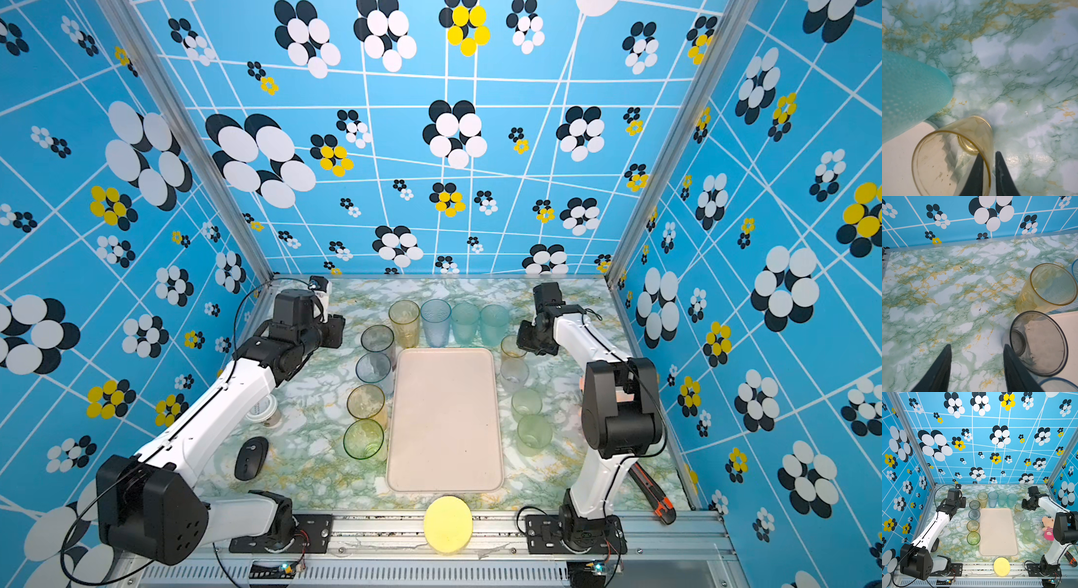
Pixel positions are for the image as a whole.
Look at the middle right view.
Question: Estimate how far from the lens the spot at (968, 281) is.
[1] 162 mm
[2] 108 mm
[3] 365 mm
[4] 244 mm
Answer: 3

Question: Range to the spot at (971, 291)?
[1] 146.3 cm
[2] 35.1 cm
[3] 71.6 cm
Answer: 2

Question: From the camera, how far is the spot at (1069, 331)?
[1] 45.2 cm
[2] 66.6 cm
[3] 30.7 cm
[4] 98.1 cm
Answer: 3

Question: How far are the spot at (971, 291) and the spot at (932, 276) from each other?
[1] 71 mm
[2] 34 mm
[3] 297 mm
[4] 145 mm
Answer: 4

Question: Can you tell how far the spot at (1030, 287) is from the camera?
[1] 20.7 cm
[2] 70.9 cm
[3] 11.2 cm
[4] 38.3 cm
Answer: 1

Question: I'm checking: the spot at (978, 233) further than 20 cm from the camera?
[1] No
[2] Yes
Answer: 2

